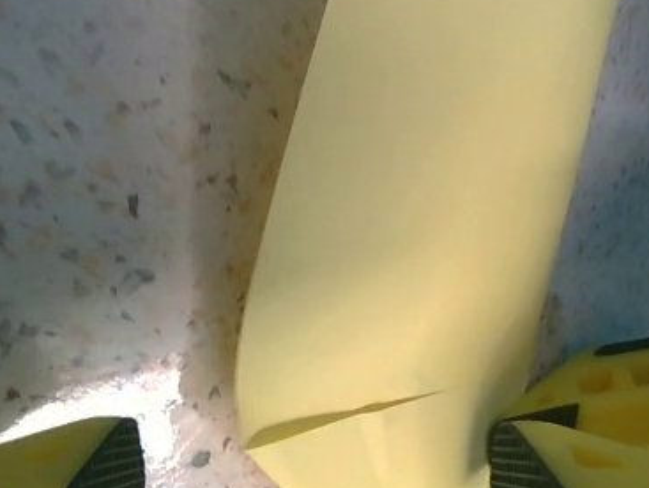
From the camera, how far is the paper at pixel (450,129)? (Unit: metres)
0.135
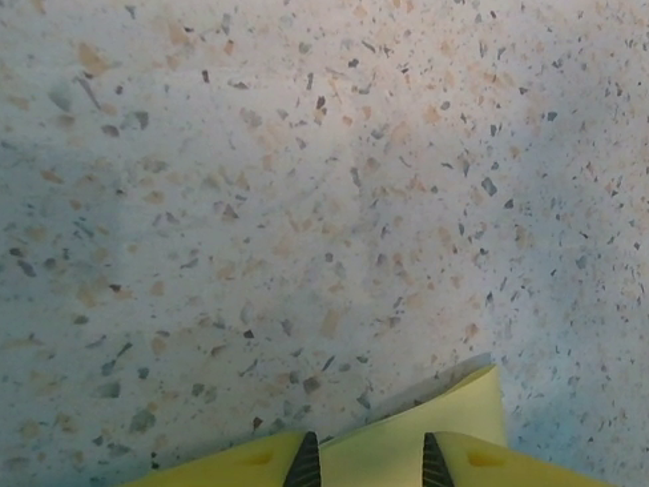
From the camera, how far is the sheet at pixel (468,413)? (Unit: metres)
0.113
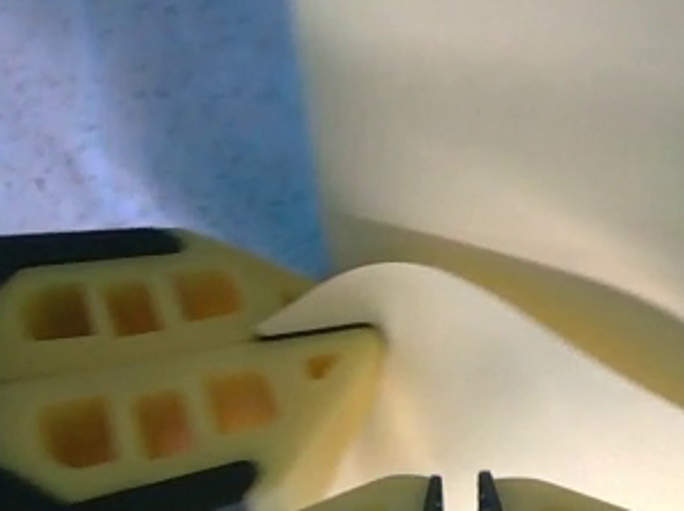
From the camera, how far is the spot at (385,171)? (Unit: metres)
0.147
